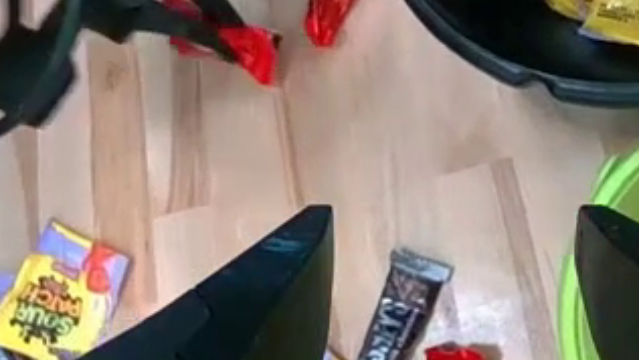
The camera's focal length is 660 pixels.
Say the depth of the spot at pixel (235,183). Give it in mm. Roughly is fine.
Answer: around 395 mm
How far away does the spot at pixel (561,138) sit from the point where this was shot, in mm? Roughly is fine.
Answer: around 316 mm
The pinched bar at (255,55) is how far from the camera, in mm? Roughly is fine.
Answer: around 380 mm
How far is the spot at pixel (615,23) from where the picture was taken, in mm? Roughly is fine.
Answer: around 284 mm
